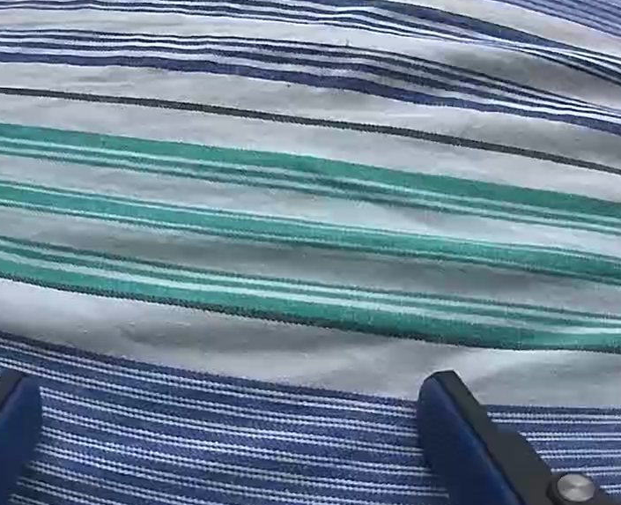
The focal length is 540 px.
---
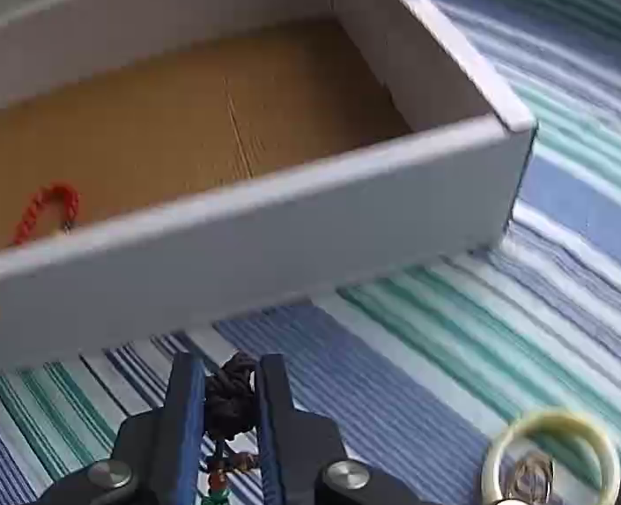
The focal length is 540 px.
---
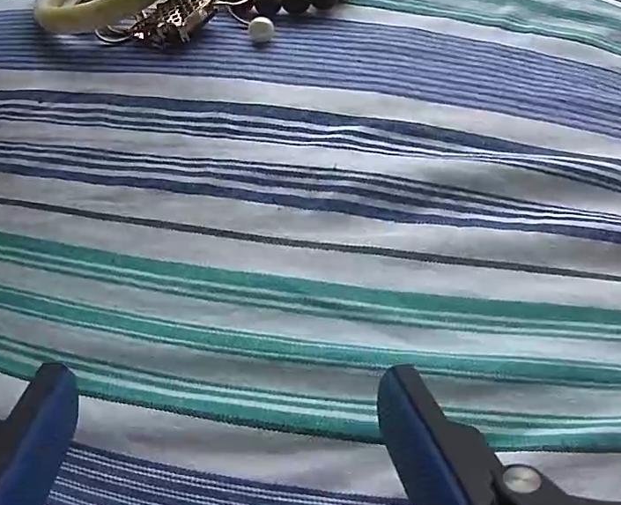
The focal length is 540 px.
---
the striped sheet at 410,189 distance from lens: 7.2in
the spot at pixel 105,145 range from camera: 7.4in
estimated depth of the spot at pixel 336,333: 6.1in
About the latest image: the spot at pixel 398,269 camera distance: 6.6in
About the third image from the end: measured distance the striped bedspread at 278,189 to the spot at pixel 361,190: 0.9in
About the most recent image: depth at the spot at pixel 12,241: 6.5in
